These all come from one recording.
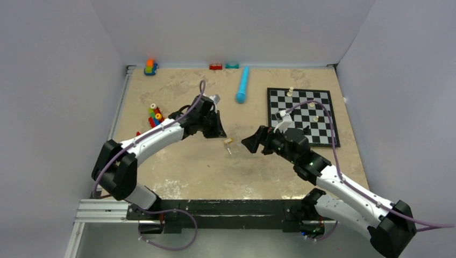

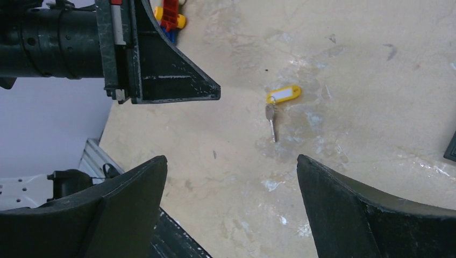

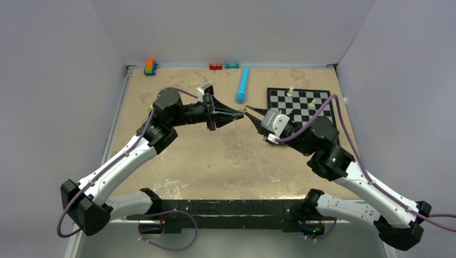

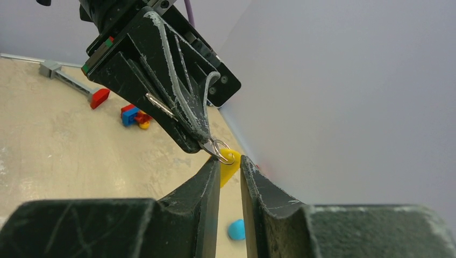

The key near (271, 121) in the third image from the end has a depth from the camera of 32.8 centimetres.
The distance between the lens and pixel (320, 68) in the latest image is 67.6 centimetres.
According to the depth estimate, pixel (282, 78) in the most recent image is 76.4 centimetres from the camera.
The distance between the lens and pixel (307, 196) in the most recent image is 72.2 centimetres.
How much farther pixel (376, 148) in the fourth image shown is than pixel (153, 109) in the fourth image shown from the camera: 45.0 centimetres.
